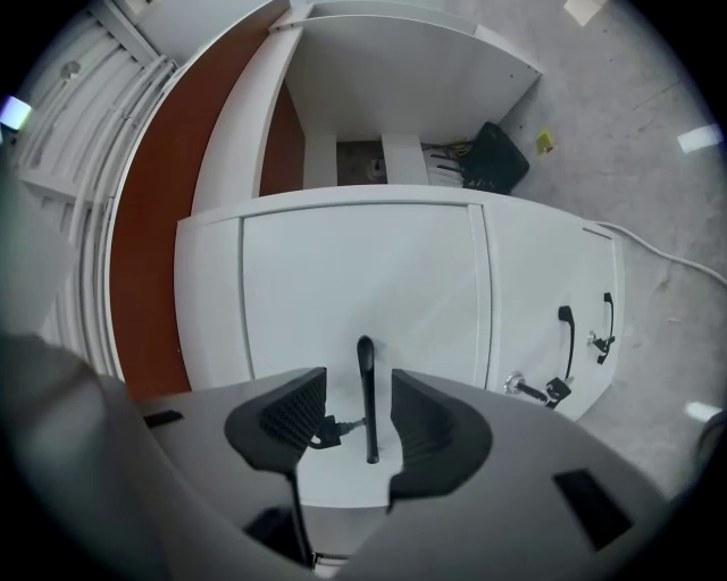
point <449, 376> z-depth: 112 millimetres
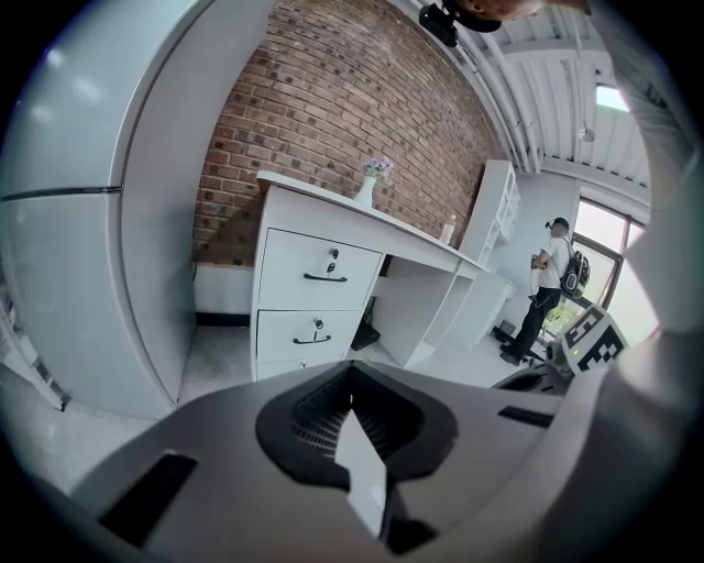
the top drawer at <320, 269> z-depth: 390 millimetres
